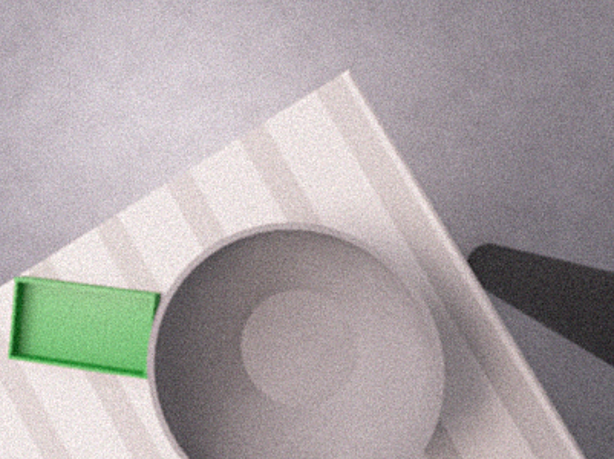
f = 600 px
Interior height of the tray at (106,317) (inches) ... 0.3 inches
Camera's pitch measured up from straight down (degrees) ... 5 degrees
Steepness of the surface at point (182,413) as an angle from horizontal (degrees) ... 62 degrees
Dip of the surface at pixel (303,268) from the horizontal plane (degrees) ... 44 degrees
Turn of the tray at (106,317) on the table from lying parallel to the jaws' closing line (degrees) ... 5 degrees
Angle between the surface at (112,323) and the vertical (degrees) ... 90 degrees
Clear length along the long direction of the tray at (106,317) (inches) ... 2.8 inches
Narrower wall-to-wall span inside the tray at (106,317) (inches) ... 1.5 inches
